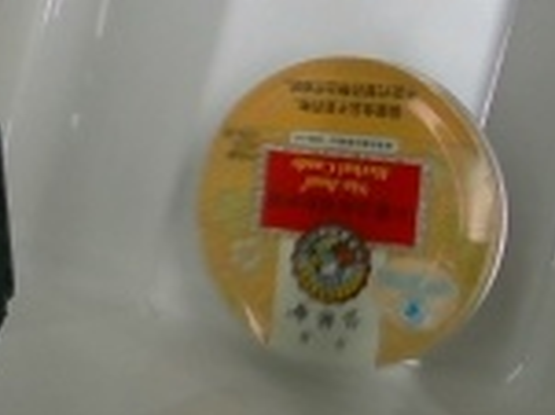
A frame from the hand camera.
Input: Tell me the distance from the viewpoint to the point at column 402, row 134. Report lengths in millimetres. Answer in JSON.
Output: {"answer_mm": 195}
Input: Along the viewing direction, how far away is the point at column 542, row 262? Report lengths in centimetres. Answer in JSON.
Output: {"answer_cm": 22.2}
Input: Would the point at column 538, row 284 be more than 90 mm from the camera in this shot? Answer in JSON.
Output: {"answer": true}
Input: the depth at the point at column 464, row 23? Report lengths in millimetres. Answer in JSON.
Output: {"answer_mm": 214}
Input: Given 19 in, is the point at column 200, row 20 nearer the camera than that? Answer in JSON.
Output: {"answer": true}
